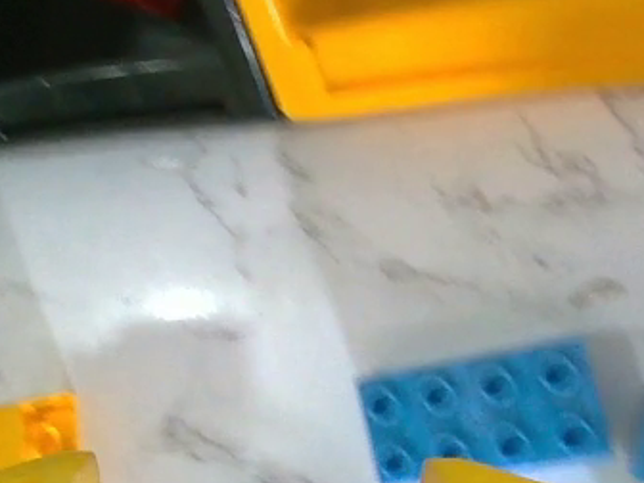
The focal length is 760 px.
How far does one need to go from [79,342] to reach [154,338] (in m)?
0.033

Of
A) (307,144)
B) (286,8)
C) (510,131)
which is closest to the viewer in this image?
(286,8)

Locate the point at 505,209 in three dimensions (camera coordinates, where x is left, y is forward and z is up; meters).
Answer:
(-0.054, 0.232, 0.010)

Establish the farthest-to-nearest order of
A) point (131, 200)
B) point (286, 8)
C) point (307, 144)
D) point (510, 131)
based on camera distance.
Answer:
1. point (131, 200)
2. point (307, 144)
3. point (510, 131)
4. point (286, 8)

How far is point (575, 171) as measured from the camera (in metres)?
0.225

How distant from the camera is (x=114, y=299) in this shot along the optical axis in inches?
10.84

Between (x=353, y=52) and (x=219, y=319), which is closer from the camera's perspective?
(x=353, y=52)

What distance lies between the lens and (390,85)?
0.208 m

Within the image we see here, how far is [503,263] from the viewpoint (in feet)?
0.758

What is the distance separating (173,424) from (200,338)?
32 mm

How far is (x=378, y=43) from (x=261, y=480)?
146 millimetres

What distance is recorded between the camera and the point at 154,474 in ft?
0.875

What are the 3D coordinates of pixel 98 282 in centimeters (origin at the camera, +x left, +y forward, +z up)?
(8.4, 27.8, -1.5)

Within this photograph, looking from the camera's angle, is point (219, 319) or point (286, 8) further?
point (219, 319)

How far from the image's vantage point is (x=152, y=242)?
27.1 centimetres

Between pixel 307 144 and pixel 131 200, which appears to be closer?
pixel 307 144

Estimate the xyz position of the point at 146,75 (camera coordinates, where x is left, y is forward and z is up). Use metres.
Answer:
(0.053, 0.223, 0.050)

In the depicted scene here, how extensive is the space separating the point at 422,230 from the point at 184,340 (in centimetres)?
9.2

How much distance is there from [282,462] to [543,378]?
0.305 ft

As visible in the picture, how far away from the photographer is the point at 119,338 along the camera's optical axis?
0.898 ft

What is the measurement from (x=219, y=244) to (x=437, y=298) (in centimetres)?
7.7

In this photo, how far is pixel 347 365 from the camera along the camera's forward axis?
0.805 feet

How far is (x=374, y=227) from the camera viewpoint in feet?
0.802
